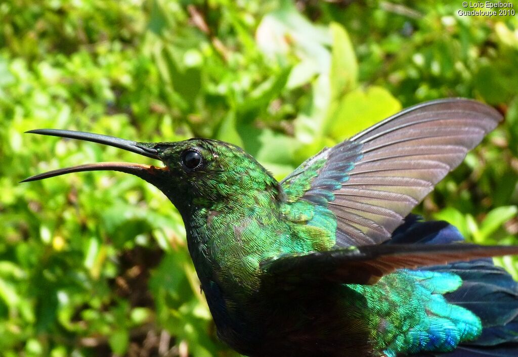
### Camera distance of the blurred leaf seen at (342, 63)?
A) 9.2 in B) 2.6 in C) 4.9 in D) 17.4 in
D)

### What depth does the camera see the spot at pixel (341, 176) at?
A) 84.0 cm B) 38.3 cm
B)

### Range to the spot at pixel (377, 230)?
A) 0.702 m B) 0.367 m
B)

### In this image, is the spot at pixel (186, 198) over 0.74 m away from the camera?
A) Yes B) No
B)

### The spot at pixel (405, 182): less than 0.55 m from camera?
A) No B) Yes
B)

